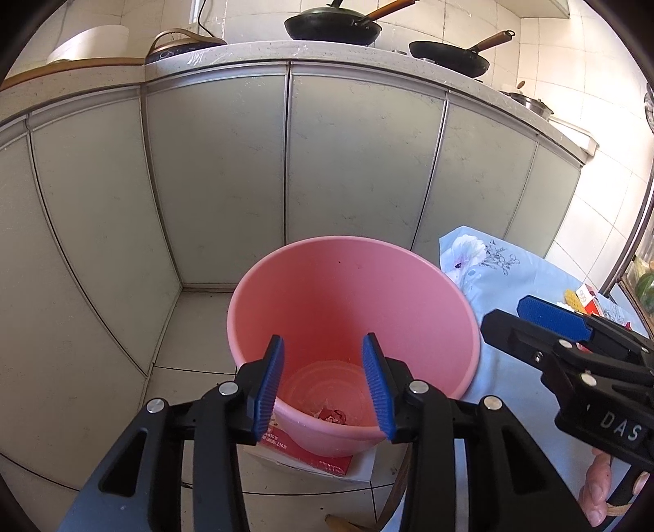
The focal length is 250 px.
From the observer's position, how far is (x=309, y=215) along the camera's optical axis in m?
0.673

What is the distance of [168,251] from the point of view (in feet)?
2.248

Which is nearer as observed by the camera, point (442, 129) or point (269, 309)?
point (269, 309)

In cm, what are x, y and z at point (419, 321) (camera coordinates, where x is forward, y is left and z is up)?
(28.1, -11.2, -5.1)

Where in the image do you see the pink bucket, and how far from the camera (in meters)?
[348, 287], 0.325 meters

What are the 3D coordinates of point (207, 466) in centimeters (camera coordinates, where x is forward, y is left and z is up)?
(4.4, 2.9, -4.6)

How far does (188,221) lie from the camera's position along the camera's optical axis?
2.084 ft

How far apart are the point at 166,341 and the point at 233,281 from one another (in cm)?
29.9

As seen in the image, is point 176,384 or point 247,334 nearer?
point 247,334

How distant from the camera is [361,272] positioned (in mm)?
314

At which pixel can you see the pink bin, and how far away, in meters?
(470, 327), 0.198 meters

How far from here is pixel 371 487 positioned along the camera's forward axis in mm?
429

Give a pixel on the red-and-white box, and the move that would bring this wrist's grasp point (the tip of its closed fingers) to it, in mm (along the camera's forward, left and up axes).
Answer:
(311, 456), offset (166, 20, -222)

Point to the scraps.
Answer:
(333, 415)

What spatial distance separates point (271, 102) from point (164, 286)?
1.968ft

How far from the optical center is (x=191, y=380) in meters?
0.588

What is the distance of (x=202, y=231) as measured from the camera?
0.665m

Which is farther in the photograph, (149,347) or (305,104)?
(149,347)

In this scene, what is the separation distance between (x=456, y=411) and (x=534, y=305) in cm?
11.8

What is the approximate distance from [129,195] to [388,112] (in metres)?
0.651

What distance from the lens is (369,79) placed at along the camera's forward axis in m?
0.441
